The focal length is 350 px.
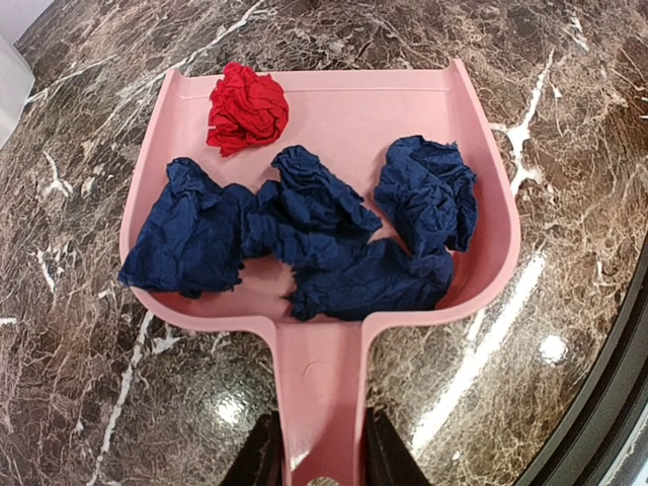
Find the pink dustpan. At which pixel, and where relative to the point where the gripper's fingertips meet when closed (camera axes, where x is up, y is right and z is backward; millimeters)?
(343, 110), offset (113, 10, -55)

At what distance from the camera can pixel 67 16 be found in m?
0.29

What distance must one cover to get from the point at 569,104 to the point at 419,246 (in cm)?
18.1

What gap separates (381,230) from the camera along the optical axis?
130mm

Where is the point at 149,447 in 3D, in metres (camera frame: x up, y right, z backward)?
(-0.119, -0.097, -0.164)

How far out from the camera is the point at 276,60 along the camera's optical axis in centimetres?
21.4

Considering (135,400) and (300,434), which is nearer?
(300,434)

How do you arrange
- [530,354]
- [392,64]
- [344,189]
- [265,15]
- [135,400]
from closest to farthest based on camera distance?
[344,189]
[530,354]
[135,400]
[392,64]
[265,15]

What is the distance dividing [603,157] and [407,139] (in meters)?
0.16

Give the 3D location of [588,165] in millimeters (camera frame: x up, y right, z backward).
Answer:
(50, 173, -169)

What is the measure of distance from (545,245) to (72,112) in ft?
1.19

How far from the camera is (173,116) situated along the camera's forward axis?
14.4cm

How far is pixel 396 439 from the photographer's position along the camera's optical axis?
0.07 metres

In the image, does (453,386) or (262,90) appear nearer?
(262,90)

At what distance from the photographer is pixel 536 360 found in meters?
0.15

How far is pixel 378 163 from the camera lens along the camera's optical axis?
0.14 meters

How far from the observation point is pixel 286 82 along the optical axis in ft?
0.50

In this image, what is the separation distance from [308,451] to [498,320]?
12.2 cm
